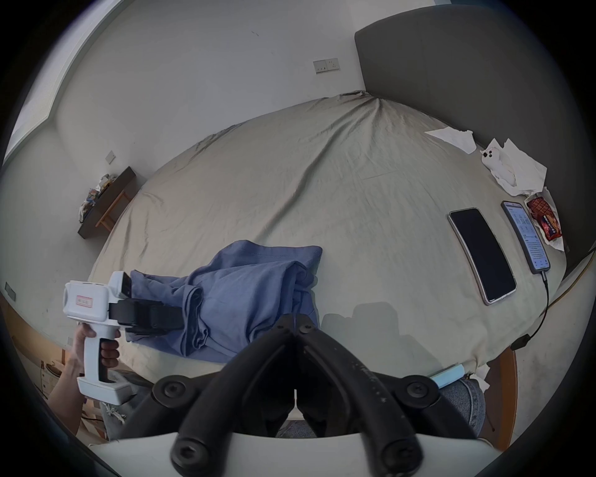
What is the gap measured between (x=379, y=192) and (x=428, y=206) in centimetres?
9.2

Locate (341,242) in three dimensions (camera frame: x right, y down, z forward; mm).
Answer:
(63, 4, 250)

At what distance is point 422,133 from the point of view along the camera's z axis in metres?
0.40

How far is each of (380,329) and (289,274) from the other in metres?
0.12

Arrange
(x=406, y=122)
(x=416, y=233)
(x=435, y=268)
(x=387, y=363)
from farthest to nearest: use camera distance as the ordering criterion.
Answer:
1. (x=406, y=122)
2. (x=416, y=233)
3. (x=435, y=268)
4. (x=387, y=363)

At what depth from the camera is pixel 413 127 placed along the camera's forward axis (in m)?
0.43

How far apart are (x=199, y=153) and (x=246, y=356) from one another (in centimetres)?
117.9

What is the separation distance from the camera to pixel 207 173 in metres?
0.59

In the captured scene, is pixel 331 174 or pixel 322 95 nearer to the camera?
pixel 331 174

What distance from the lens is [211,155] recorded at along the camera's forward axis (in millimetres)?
747

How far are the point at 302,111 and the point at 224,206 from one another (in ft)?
2.72

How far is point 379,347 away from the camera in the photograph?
155 mm

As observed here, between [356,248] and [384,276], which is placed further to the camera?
[356,248]

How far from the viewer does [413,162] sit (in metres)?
0.32

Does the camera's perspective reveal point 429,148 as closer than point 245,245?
No

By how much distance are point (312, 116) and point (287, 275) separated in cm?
80.5

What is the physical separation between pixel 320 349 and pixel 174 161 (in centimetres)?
161.1

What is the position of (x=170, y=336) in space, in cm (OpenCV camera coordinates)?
(-19.7, 15.1, 19.8)

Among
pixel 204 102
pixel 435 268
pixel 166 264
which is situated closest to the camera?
pixel 435 268

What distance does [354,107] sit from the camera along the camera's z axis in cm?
64.9

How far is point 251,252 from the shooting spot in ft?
0.87

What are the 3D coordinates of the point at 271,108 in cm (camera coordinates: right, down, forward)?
(-19.7, -96.1, 106.5)

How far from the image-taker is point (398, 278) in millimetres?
194
